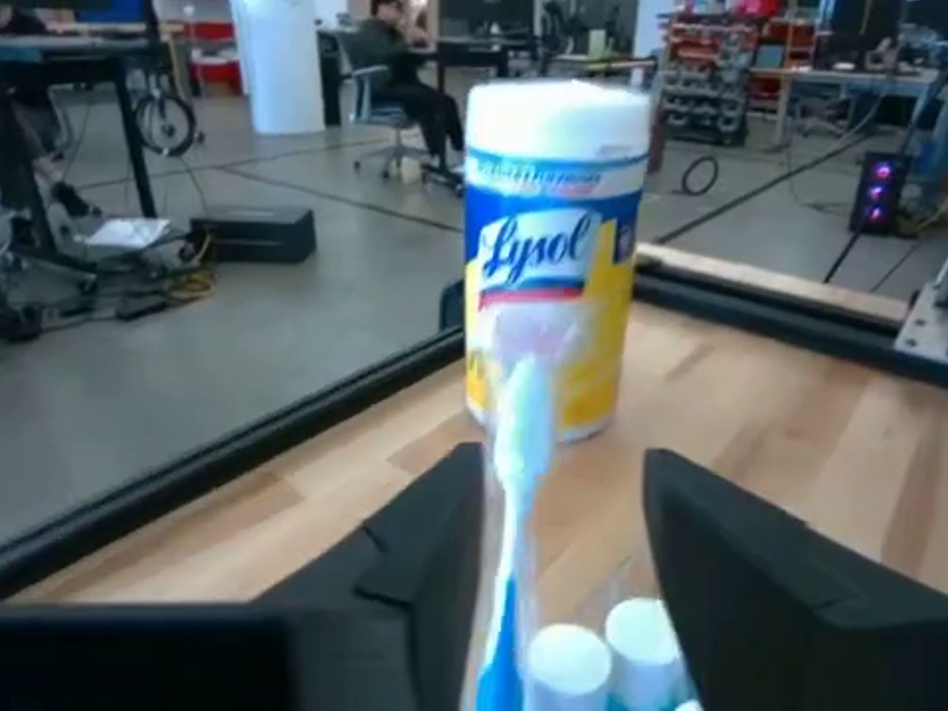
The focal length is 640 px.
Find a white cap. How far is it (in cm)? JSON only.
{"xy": [533, 117], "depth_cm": 33.1}
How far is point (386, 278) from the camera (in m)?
2.881
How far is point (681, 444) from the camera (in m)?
0.423
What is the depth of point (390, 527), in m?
0.075
